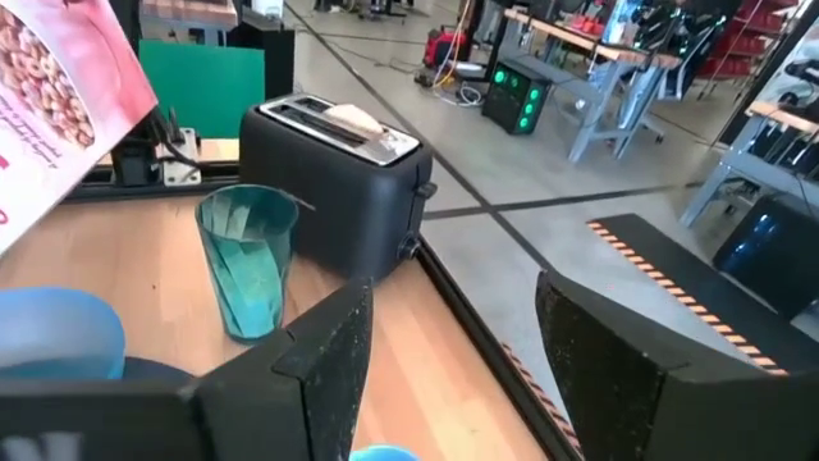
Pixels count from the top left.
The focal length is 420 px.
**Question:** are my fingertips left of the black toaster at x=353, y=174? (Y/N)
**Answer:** N

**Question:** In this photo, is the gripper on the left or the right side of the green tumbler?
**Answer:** right

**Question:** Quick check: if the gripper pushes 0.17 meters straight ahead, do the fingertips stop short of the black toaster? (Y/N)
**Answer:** Y

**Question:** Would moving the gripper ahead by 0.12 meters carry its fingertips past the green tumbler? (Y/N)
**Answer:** N

